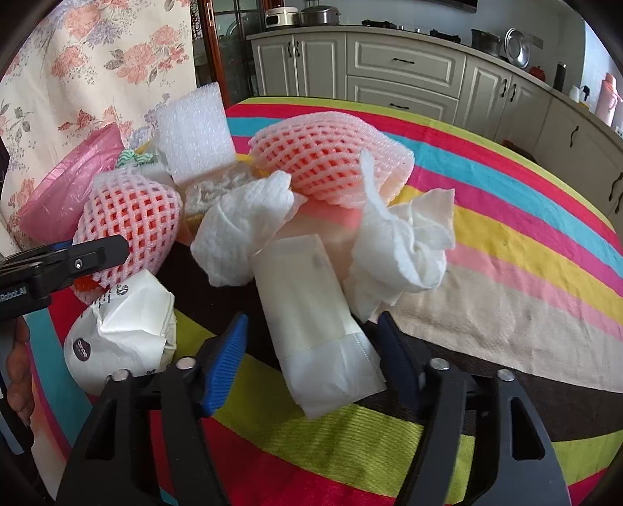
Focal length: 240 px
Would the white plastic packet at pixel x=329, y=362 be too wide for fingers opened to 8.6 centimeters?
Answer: no
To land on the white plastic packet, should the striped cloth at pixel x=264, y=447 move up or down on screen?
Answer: up
